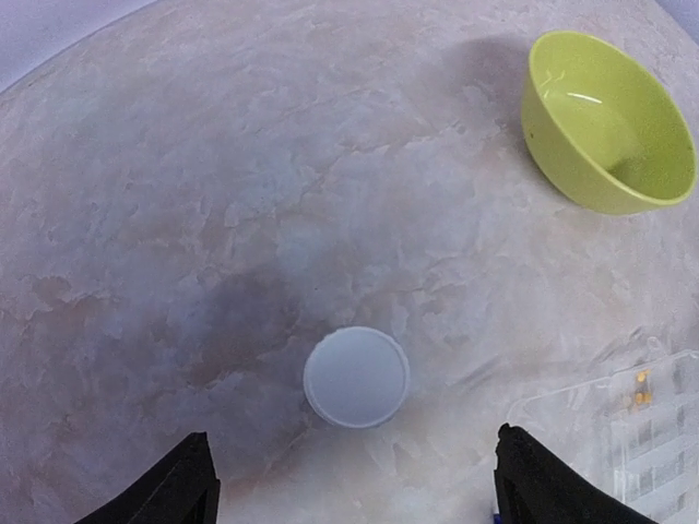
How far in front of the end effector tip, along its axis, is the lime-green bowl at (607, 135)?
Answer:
145 mm.
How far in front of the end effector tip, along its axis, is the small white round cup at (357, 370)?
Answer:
17 mm.
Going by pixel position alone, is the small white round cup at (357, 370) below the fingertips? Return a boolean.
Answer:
False.
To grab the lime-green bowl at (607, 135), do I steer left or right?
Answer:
Right.
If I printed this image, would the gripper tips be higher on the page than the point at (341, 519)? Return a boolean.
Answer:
True.
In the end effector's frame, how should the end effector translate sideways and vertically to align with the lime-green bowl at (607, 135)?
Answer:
158 mm to the right, 73 mm up.
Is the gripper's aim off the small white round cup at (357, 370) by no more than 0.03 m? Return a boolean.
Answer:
True
